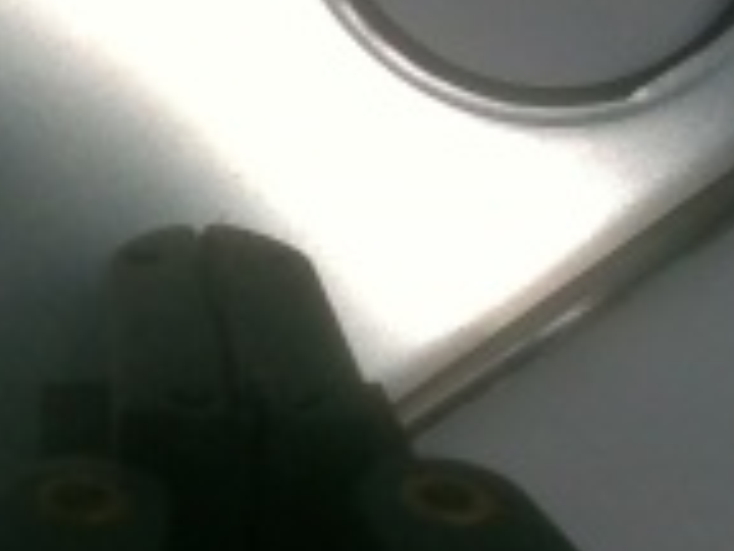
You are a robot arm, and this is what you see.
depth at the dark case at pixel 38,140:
11 centimeters
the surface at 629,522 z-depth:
12 centimeters
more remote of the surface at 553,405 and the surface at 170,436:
The surface at 553,405
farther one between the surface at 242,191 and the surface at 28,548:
The surface at 242,191
